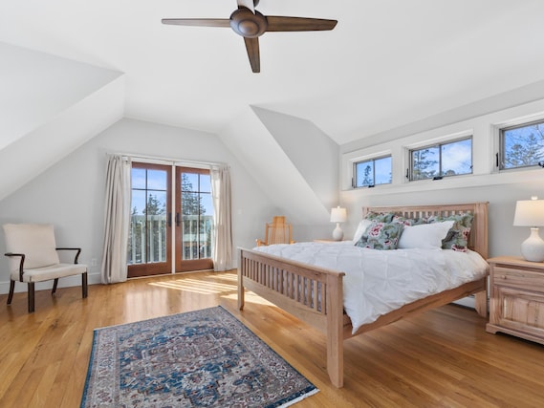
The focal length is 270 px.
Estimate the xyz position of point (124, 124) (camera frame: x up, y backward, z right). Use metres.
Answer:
(1.29, -4.42, -2.40)

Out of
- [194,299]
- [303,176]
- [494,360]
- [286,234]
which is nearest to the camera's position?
[494,360]

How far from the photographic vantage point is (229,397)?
1574mm

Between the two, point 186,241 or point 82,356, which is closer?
point 82,356

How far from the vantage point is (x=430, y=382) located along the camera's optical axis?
1.70 m

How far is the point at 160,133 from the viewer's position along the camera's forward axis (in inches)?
185

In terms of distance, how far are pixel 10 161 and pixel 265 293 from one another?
2933mm

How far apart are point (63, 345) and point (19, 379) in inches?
18.4

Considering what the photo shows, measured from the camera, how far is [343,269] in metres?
1.95

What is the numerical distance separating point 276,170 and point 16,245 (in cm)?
365

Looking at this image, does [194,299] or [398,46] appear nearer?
[398,46]

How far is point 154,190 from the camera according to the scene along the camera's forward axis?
471 cm

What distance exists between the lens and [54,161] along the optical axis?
12.6 ft

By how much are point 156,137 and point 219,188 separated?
138cm

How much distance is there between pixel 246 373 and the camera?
1.81m

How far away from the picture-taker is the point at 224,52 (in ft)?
8.65

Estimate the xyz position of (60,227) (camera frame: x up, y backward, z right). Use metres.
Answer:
(-0.35, -3.95, -3.07)

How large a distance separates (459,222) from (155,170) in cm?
453

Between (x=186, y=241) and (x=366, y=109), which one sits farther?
(x=186, y=241)

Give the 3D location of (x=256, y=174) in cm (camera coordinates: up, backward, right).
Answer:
(60, -543, -31)

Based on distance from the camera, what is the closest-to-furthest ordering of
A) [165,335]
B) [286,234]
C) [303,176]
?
[165,335] < [303,176] < [286,234]

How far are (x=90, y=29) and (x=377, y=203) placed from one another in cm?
397

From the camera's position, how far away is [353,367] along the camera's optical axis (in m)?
1.90
